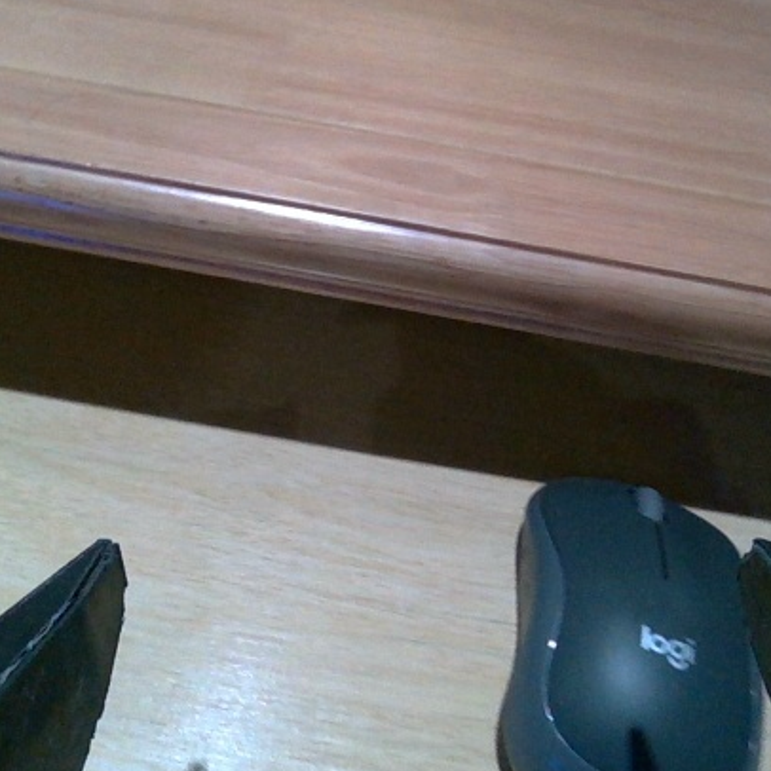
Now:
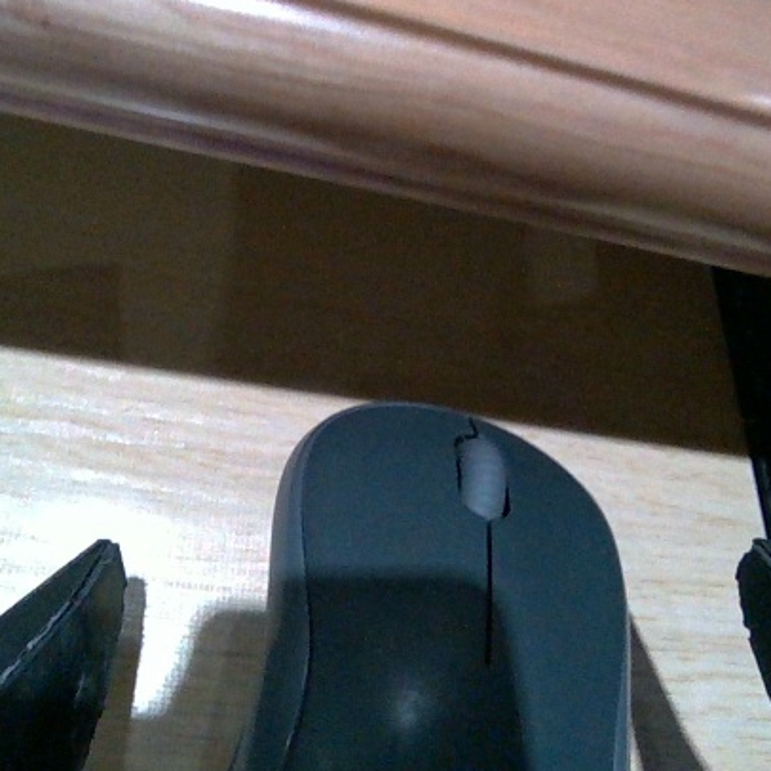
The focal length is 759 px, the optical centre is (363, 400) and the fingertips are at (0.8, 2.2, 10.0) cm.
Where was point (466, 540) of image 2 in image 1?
[645, 529]
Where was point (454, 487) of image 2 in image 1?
[634, 507]
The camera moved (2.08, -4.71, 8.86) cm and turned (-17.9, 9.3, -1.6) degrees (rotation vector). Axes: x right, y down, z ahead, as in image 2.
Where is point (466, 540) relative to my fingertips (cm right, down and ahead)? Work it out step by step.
Match in image 1: (645, 529)
Lens distortion: small
Corrected for the turn = (645, 529) rotated by (17.9, -9.3, 1.6) degrees = (510, 295)
Disparity in y = 295 - 540 = -245 px
Pixels from centre = 295 - 400 = -105 px
Depth = (focal length * move down - pixels from centre * move ahead) / disparity = (759 * (-4.71) - (-105) * 8.86) / (-245) = (-3574.89 - (-930.3)) / (-245) = -2644.59 / (-245) = 10.8 cm
Right of the camera = (x - centre x) * depth / focal length = (466 - 363) * 10.8 / 759 = 1.5 cm
Down from the camera = (y - centre y) * depth / focal length = (540 - 400) * 10.8 / 759 = 2.0 cm
From the fingertips = (right, down, depth) - fingertips = (1.5, 2.0, 10.8) - (0.8, 2.2, 10.0) = (0.7, -0.2, 0.8) cm
Would the fingertips close on that exact spot? maybe
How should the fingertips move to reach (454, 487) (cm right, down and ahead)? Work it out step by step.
Match in image 1: (634, 507)
Lens distortion: small
Corrected for the turn = (634, 507) rotated by (17.9, -9.3, 1.6) degrees = (502, 274)
Disparity in y = 274 - 487 = -213 px
Pixels from centre = 274 - 400 = -126 px
Depth = (focal length * move down - pixels from centre * move ahead) / disparity = (759 * (-4.71) - (-126) * 8.86) / (-213) = (-3574.89 - (-1116.36)) / (-213) = -2458.53 / (-213) = 11.5 cm
Right of the camera = (x - centre x) * depth / focal length = (454 - 363) * 11.5 / 759 = 1.4 cm
Down from the camera = (y - centre y) * depth / focal length = (487 - 400) * 11.5 / 759 = 1.3 cm
From the fingertips = (right, down, depth) - fingertips = (1.4, 1.3, 11.5) - (0.8, 2.2, 10.0) = (0.6, -0.9, 1.5) cm
Would the fingertips close on that exact spot? no
